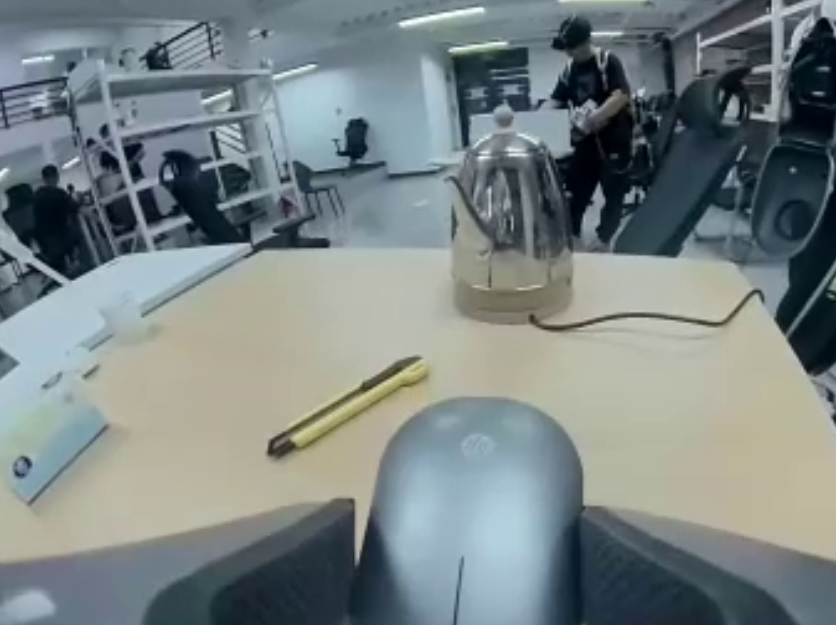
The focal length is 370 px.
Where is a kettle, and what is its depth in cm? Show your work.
Pixel: (509, 207)
Edge pixels: (503, 105), (515, 320)
Apparent size = sqrt((515 - 503)**2 + (320 - 105)**2) = 215 px
Actual size ~ 24.9 cm
Depth = focal length * actual size / apparent size = 370 * 24.9 / 215 = 42.9 cm
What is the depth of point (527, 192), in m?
0.39
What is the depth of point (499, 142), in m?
0.40
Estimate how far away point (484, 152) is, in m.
0.41
